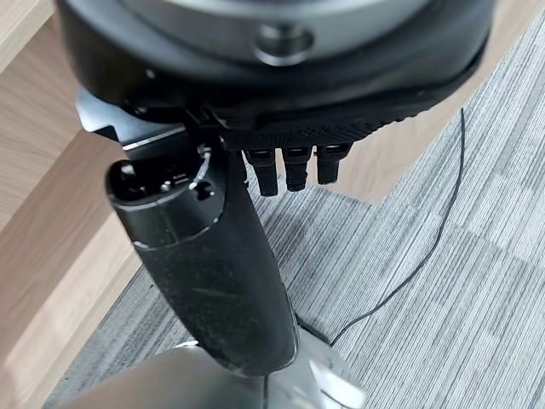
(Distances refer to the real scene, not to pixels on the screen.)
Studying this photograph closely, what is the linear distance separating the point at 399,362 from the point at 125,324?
59.8 cm

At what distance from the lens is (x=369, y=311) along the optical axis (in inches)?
20.99

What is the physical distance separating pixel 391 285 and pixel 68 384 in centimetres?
75.6

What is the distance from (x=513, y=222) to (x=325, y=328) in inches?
17.46

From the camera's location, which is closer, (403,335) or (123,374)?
(123,374)

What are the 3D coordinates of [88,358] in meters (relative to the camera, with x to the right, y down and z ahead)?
(-0.421, 0.336, 0.599)

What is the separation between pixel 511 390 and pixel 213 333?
2.185 ft

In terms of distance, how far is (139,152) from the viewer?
6.1 cm

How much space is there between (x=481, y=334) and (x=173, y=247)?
650mm

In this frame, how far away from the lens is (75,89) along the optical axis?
0.614 meters

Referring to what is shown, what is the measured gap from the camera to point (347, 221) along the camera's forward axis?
22.86 inches

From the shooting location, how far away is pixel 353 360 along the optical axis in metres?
0.518

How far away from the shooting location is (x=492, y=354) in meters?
0.485

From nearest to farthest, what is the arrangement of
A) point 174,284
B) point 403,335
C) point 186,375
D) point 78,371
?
point 174,284
point 186,375
point 403,335
point 78,371

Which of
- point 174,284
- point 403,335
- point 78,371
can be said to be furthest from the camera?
point 78,371

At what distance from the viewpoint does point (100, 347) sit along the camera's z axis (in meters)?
0.600

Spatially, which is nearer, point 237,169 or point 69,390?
point 237,169

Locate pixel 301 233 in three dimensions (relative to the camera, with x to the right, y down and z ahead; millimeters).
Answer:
(71, 46, 590)

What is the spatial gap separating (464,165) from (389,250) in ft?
0.836

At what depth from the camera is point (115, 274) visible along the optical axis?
0.564 meters

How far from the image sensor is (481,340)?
1.618ft

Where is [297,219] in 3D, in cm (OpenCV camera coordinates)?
(6.2, 1.5, 59.8)
